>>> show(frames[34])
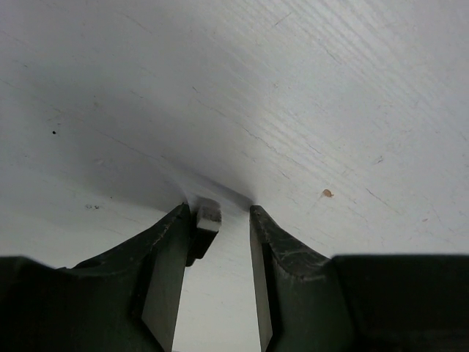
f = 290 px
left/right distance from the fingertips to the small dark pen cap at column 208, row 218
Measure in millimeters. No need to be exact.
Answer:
5 left
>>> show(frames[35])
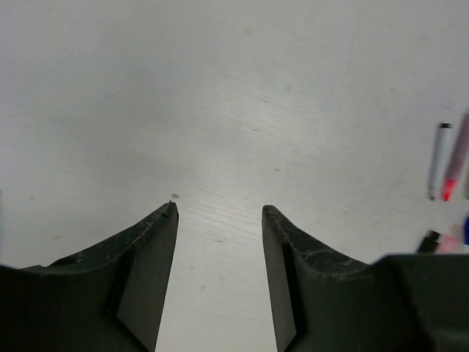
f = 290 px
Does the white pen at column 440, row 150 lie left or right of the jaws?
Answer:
right
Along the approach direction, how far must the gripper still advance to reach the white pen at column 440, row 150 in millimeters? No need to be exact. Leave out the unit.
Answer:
149
